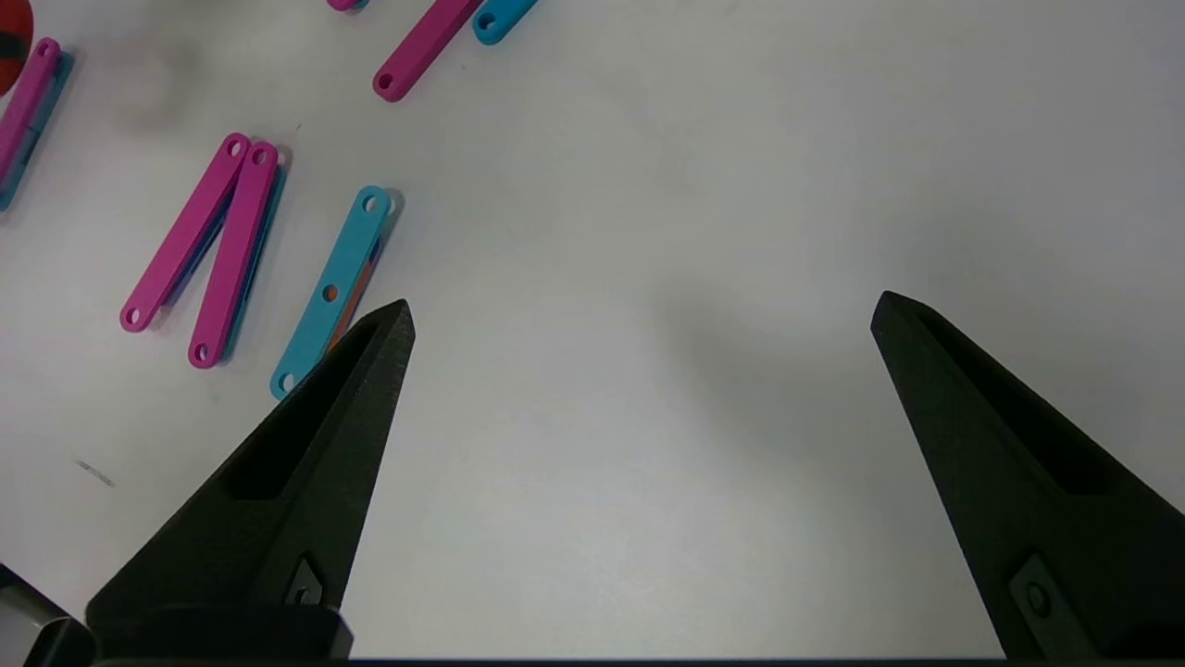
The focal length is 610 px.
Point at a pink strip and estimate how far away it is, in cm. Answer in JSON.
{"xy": [167, 267], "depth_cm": 33.8}
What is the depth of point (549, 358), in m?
0.280
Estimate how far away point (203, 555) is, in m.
0.068
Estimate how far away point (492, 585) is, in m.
0.269
